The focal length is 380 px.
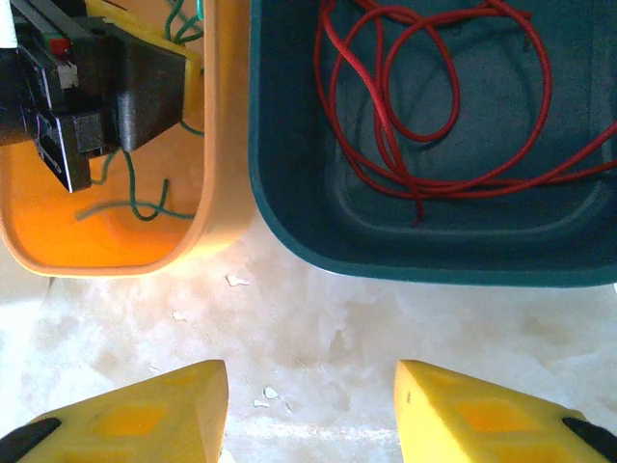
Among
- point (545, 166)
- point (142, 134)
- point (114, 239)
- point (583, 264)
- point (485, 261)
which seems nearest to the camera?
point (583, 264)

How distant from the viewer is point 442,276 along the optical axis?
0.438ft

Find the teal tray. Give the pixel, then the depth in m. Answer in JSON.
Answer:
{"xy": [415, 265], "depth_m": 0.144}

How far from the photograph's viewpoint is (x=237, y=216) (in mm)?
196

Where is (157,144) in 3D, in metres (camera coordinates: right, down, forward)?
(-0.105, -0.064, 0.263)

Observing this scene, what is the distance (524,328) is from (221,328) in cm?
17.2

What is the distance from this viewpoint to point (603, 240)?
14.8cm

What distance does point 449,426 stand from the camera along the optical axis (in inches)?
2.43

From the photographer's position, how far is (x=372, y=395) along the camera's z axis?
0.673 feet

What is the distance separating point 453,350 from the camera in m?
0.190

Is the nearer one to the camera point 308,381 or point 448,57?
point 448,57

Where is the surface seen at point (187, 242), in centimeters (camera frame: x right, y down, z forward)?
(-5.5, 0.3, 17.2)

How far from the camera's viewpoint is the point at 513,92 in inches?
7.10

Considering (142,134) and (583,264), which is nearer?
(583,264)

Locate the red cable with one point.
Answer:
(457, 95)

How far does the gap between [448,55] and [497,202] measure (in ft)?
0.255

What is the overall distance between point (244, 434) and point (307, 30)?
24.1cm

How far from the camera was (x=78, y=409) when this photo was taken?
0.067 metres

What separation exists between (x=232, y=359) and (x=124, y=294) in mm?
100
